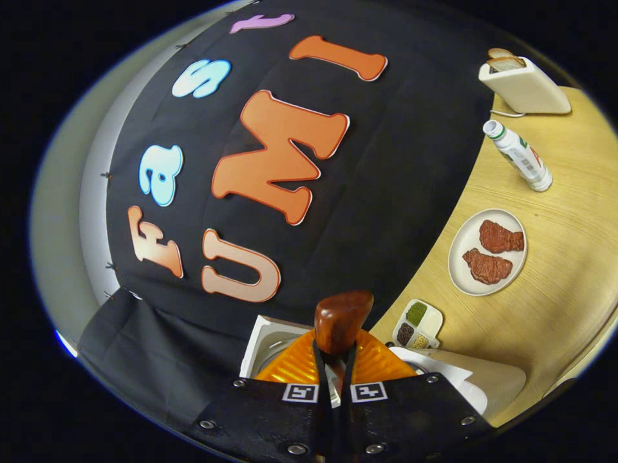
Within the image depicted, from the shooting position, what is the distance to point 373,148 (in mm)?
514

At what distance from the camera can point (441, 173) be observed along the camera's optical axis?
524mm

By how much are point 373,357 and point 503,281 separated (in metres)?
0.38

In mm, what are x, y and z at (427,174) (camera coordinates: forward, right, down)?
(531, 356, -203)

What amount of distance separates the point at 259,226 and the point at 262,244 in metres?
0.07

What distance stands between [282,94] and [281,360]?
64.1cm

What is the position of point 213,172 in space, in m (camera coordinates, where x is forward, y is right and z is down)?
(0.558, -0.298, -0.205)

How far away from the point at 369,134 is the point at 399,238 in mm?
377

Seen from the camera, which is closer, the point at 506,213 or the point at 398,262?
the point at 506,213

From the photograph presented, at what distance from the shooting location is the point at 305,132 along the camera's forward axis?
1.660 feet

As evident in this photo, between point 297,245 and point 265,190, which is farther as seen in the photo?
point 297,245

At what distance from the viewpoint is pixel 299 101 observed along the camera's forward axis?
0.47 metres

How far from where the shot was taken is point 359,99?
45.7 centimetres

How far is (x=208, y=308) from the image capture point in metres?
0.79

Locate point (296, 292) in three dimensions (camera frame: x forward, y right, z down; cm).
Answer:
(72.1, -5.0, 25.1)

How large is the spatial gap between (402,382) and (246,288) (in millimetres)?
750

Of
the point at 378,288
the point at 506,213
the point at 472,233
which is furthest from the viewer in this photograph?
the point at 378,288

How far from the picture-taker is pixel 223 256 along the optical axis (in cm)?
67.2

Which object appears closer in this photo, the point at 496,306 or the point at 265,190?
the point at 496,306

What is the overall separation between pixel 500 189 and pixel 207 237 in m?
0.88

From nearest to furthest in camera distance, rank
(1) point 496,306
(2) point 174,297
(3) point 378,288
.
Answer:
1. (1) point 496,306
2. (3) point 378,288
3. (2) point 174,297

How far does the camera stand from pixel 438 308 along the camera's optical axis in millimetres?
420

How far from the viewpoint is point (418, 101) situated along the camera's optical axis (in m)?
0.44
